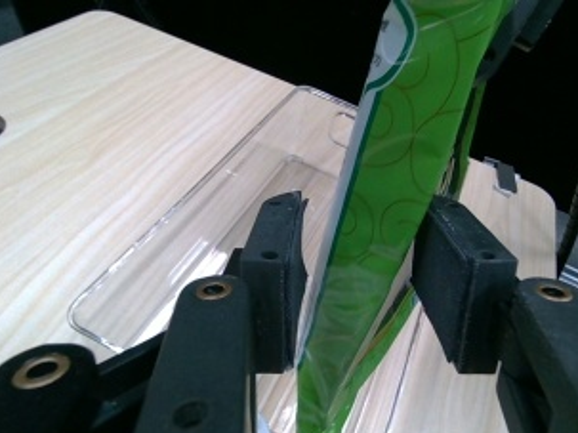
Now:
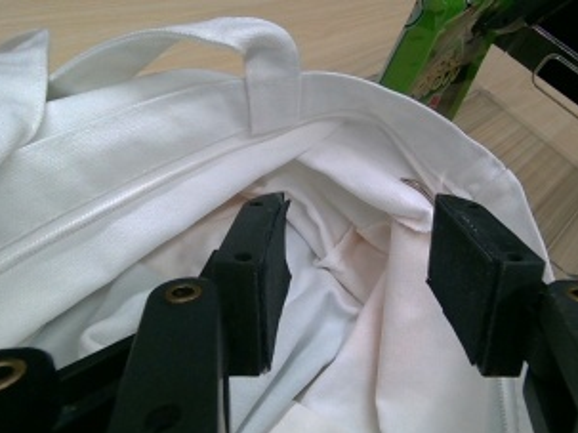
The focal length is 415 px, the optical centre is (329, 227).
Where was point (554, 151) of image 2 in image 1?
hidden
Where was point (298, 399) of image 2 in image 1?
out of view
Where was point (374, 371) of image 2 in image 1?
out of view
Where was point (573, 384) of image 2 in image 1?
on the gripper
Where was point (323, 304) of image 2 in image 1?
out of view
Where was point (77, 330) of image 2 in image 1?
out of view
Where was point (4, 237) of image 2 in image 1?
out of view
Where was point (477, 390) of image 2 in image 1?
out of view
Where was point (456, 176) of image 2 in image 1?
hidden
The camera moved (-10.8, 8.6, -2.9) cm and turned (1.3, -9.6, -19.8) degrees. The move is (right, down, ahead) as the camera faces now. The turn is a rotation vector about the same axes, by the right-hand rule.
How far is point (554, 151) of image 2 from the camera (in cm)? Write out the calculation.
Same point in image 1: hidden, so can't triangulate
Estimated depth: about 40.9 cm
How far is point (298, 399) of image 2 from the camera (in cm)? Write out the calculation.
Same point in image 1: out of view, so can't triangulate
Estimated depth: about 18.4 cm
